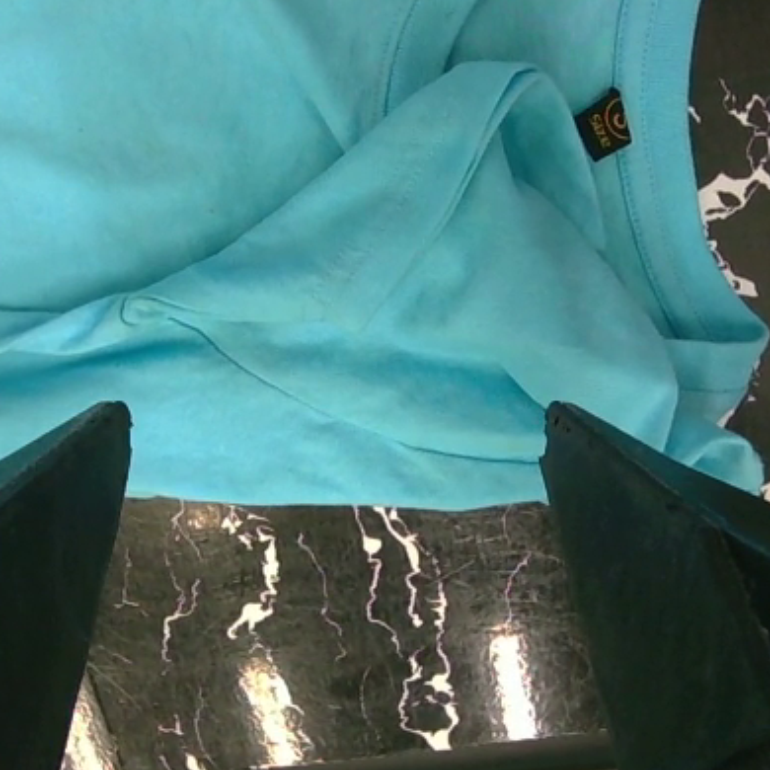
1. How far from the tips of my gripper is the t-shirt seen at (190, 131)? Roughly is fine.
About 5 inches from the t-shirt seen at (190, 131).
